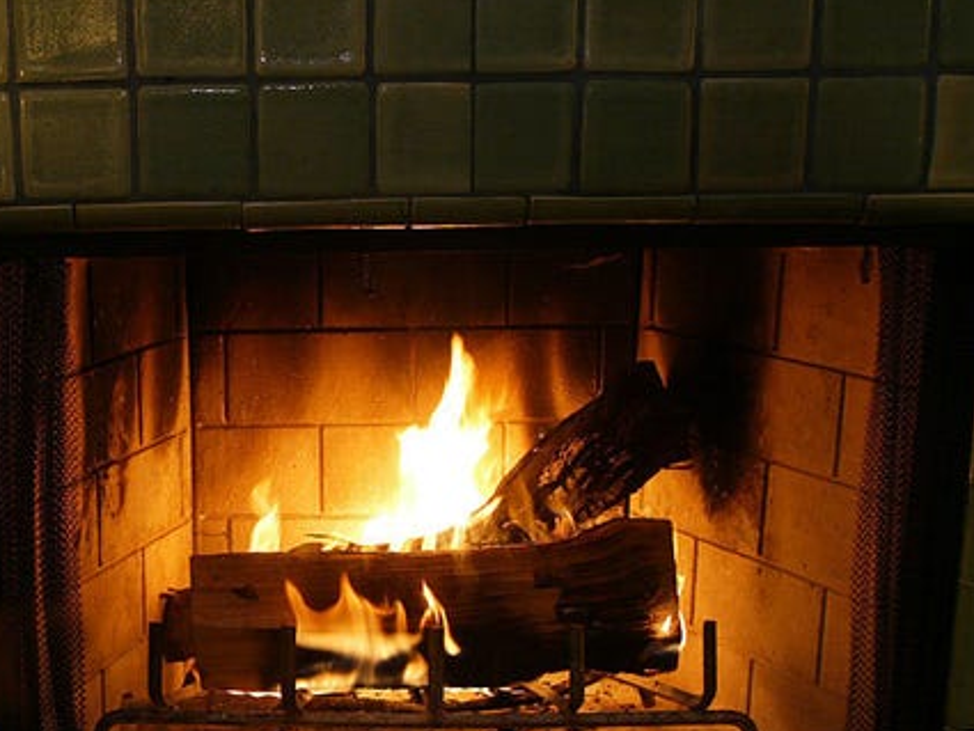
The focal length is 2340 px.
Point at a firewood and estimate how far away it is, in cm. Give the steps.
Pixel: (587, 464)
Edge pixels: (470, 544), (672, 399)
Size in pixels = √((672 − 470)² + (544 − 399)²) = 249 px
Physical size ≈ 23.4 cm
Distance from the camera = focal length × physical size / size in pixels = 2340 × 23.4 / 249 = 219.9 cm
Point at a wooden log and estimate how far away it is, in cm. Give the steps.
Pixel: (470, 592)
Edge pixels: (191, 615), (677, 596)
Size in pixels = √((677 − 191)² + (615 − 596)²) = 486 px
Physical size ≈ 45.0 cm
Distance from the camera = focal length × physical size / size in pixels = 2340 × 45.0 / 486 = 216.7 cm
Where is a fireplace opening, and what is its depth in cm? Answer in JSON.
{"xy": [553, 553], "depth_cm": 216.4}
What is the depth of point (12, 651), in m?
2.018
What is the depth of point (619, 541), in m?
2.167
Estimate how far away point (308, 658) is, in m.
2.164
